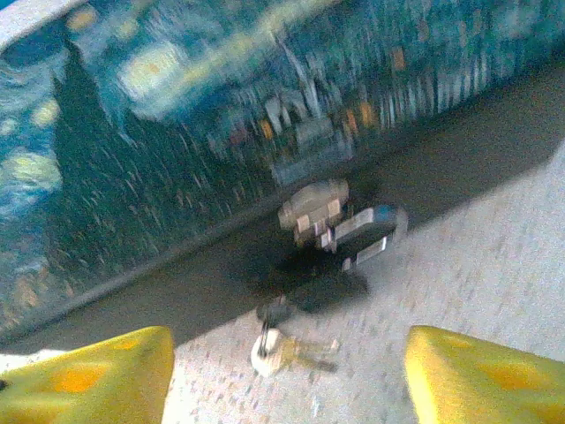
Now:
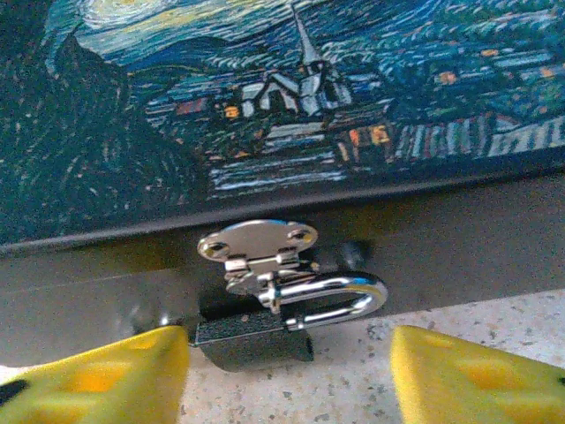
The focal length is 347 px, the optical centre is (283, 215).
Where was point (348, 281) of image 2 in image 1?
moved
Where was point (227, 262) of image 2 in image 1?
moved
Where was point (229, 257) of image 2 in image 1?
moved
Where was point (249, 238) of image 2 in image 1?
moved
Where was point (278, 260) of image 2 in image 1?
moved
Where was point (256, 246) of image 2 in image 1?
moved
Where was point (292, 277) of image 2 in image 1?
moved
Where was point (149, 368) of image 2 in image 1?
on the gripper
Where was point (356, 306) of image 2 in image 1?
moved
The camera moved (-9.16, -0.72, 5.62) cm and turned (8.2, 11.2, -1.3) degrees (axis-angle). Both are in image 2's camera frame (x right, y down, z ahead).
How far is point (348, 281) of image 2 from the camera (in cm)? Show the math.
Same point in image 1: it moved, so can't triangulate
Depth ≈ 9.2 cm
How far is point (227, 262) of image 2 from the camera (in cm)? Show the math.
Same point in image 1: it moved, so can't triangulate
Depth ≈ 8.2 cm
